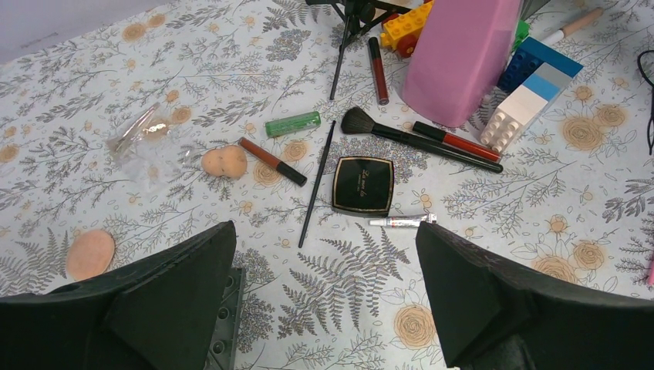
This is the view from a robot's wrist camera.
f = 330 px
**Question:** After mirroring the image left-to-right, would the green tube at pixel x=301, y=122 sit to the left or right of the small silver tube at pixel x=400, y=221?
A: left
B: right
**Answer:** B

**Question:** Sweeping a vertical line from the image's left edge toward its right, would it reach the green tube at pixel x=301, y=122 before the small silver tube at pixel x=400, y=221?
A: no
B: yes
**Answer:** B

